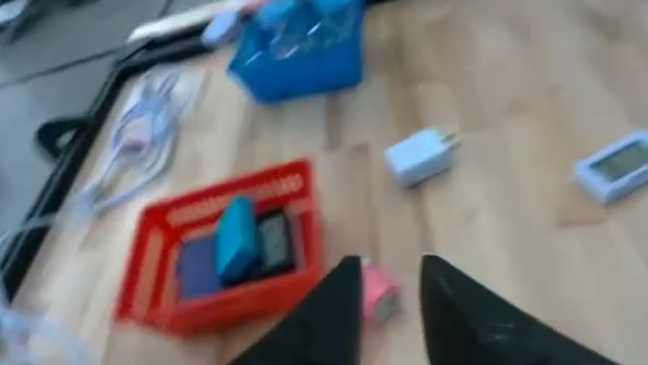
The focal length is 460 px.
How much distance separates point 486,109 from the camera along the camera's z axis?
42.8cm

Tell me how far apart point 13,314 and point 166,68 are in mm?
363

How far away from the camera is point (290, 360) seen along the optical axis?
0.198ft

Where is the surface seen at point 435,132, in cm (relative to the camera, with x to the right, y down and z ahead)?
(9.7, -4.3, 39.4)

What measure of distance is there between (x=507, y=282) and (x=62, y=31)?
4030 mm

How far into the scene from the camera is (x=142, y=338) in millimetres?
375

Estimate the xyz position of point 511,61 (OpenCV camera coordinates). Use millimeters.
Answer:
(194, -125, 463)

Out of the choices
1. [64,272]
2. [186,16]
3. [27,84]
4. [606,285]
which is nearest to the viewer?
[606,285]

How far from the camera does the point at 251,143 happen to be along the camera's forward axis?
50.9 cm

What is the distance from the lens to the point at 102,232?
485 mm

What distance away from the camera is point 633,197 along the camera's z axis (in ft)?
1.03

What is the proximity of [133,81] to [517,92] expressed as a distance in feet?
1.77

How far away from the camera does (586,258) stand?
0.975 ft

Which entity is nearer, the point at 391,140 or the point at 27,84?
the point at 391,140

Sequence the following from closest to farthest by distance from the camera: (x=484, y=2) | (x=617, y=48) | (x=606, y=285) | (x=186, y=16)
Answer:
(x=606, y=285)
(x=617, y=48)
(x=484, y=2)
(x=186, y=16)

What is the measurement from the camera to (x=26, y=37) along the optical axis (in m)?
3.72

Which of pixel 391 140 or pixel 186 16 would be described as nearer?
pixel 391 140

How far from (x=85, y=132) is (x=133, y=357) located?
355 millimetres

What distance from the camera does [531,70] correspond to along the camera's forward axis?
445 mm

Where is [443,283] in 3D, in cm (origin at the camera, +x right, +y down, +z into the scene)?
(2.3, 2.0, 8.7)

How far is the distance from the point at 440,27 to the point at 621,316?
39.2 cm

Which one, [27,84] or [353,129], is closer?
[353,129]
